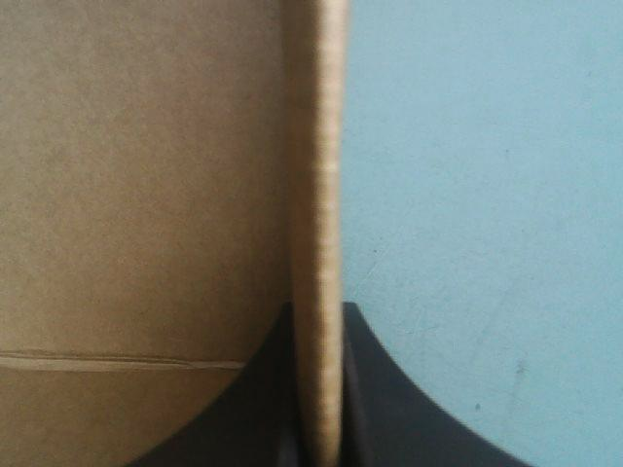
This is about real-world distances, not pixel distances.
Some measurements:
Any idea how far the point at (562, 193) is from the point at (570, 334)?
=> 9.5cm.
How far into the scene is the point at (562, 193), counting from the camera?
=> 33.5cm.
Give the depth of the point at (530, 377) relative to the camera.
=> 31.4cm.
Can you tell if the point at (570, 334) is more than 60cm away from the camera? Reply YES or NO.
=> NO.
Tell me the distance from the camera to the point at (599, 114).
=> 34.5cm.
